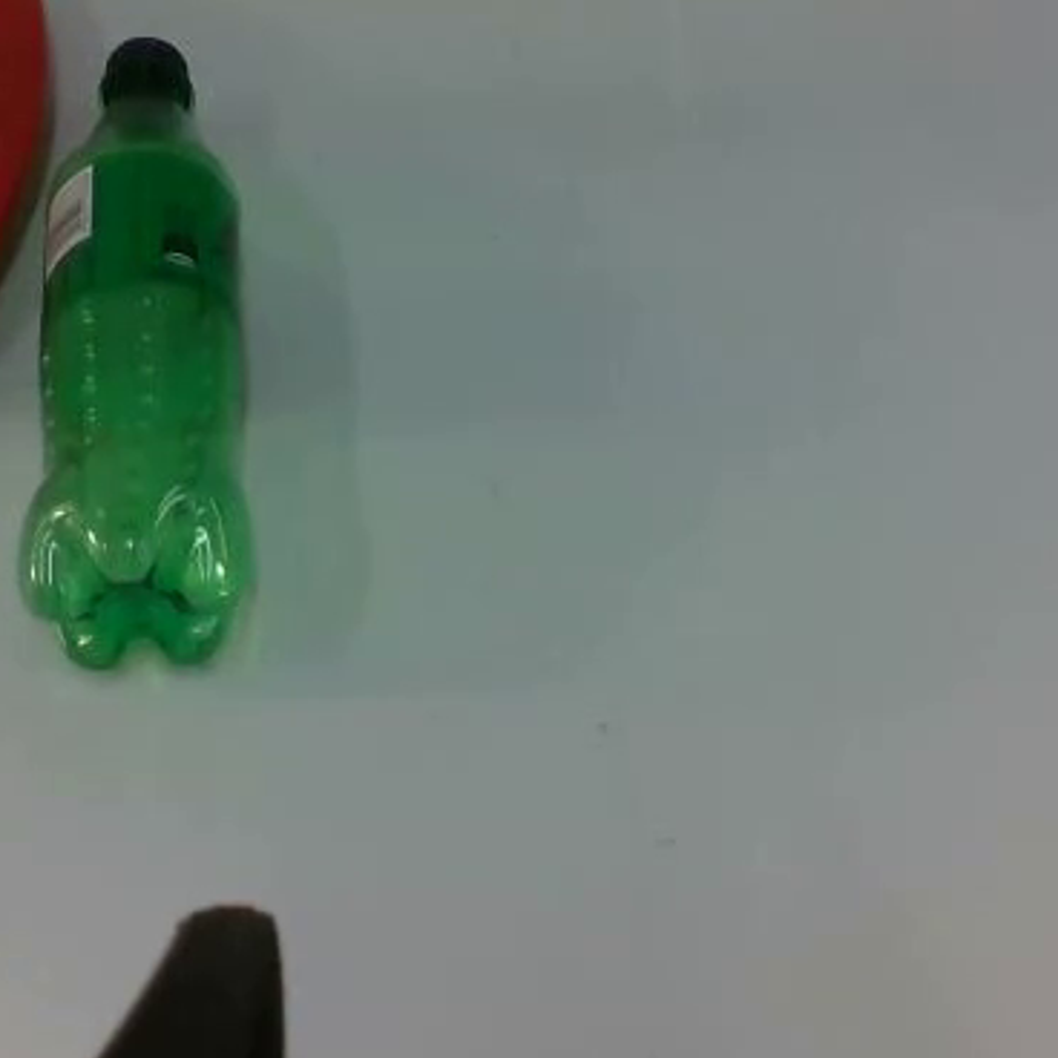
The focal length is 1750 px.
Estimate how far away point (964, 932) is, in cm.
42.3
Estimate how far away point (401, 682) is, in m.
0.47
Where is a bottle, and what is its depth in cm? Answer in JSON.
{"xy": [139, 524], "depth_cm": 45.1}
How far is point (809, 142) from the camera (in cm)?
61.4
